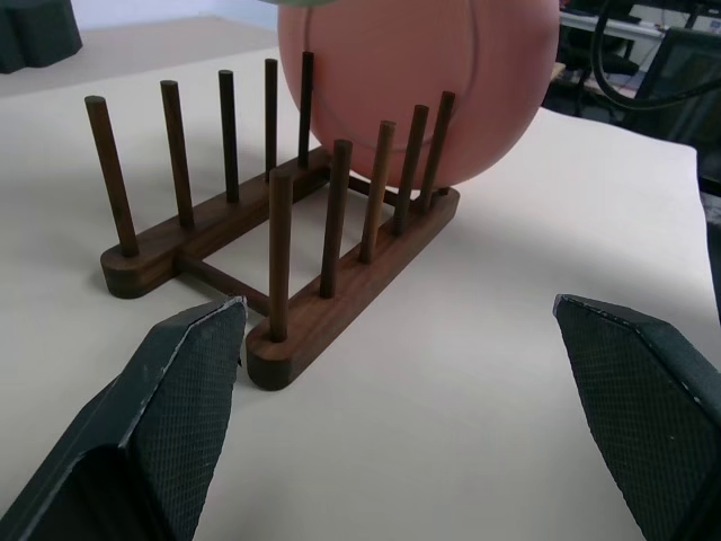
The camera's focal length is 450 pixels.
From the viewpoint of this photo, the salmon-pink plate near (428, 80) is 26 cm away.
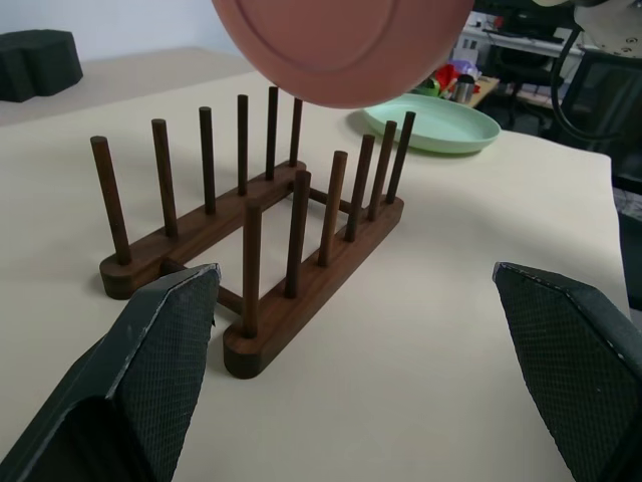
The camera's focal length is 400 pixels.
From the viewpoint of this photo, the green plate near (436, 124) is 58 cm away.
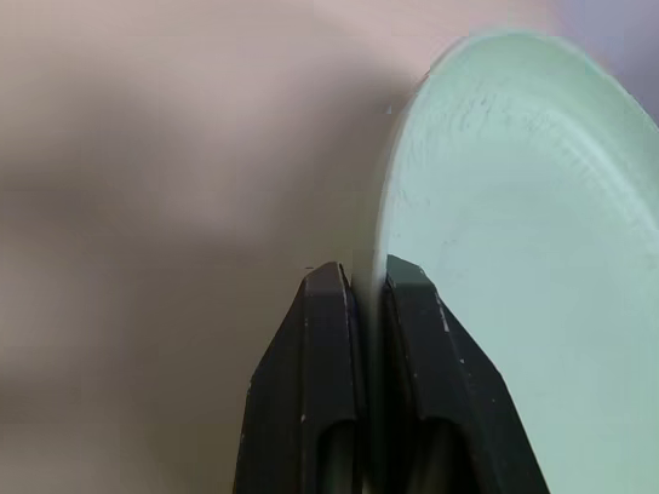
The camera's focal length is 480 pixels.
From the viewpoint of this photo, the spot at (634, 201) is 20 cm away.
